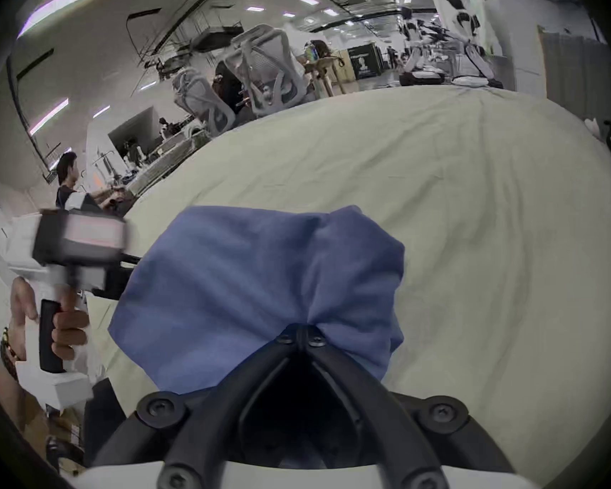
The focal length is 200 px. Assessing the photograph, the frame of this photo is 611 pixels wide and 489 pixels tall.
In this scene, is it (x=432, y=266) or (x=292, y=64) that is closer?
(x=432, y=266)

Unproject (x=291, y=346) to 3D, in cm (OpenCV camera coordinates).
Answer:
(-0.6, 4.5, 8.3)

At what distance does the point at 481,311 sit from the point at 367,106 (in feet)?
1.90

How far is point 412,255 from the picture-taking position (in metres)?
0.13

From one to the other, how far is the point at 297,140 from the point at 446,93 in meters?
0.52

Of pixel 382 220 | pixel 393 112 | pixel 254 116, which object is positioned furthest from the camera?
pixel 254 116

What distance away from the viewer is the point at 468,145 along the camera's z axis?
19.7cm

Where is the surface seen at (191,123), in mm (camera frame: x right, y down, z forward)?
(-1622, -1683, 2228)

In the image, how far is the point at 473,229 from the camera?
12.3cm

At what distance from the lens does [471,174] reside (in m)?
0.16

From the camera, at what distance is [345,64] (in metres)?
4.54

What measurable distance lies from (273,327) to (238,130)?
1163 millimetres

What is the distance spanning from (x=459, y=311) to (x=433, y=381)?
4.4 cm

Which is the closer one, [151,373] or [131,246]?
[151,373]

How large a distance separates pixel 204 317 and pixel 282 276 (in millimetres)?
64

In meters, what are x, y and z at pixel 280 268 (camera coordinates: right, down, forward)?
(-0.015, 0.014, 0.118)

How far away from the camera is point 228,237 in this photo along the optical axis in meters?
0.13

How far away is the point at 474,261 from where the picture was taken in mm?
108

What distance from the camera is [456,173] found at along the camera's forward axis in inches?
6.69

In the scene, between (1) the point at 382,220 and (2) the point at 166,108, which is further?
(2) the point at 166,108

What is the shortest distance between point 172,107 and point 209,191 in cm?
688.6

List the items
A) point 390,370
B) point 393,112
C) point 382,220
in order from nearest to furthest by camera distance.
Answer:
point 390,370 → point 382,220 → point 393,112

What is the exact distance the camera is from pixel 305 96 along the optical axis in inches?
47.12
